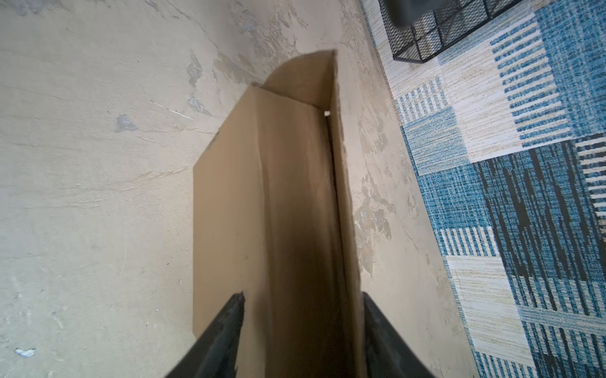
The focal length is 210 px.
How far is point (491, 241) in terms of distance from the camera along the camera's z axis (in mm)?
490

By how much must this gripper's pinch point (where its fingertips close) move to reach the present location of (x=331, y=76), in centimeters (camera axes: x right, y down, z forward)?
(1.6, -9.8, 0.4)

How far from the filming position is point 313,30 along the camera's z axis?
0.391 metres

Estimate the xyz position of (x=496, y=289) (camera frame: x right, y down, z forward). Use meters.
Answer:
(0.467, 0.230, 0.506)

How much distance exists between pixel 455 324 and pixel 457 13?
2.078 ft

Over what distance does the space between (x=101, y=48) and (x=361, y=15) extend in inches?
20.80

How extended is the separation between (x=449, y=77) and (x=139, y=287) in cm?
62.5

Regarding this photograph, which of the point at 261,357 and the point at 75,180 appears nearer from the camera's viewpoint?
the point at 261,357

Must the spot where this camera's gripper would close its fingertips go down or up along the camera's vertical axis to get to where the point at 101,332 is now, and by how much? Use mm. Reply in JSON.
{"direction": "down", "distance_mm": 55}

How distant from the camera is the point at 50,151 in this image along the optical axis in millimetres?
165

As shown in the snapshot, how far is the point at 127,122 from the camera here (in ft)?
0.650

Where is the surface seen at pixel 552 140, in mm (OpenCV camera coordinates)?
(458, -78, 386)

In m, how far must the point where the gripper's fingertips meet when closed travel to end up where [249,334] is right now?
0.025

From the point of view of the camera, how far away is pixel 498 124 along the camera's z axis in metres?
0.432

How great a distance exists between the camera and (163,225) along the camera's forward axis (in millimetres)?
200

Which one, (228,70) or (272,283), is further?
(228,70)

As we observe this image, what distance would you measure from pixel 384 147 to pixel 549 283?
42.4cm

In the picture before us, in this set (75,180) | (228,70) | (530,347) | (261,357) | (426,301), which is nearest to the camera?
(261,357)

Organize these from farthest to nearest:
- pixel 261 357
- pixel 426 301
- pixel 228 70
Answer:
pixel 426 301 → pixel 228 70 → pixel 261 357

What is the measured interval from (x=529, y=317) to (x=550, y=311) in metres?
0.040

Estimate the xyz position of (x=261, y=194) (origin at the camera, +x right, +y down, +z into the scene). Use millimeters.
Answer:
(-17, 3, 96)

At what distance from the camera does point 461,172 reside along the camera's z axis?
49.6 centimetres

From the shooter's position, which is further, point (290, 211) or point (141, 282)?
point (141, 282)

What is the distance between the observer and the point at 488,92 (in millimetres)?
430

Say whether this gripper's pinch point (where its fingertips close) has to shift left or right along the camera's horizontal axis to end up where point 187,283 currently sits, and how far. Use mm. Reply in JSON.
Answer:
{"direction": "left", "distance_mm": 106}

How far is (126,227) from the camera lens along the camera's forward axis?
18.4 cm

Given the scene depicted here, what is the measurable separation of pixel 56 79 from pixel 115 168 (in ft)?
0.259
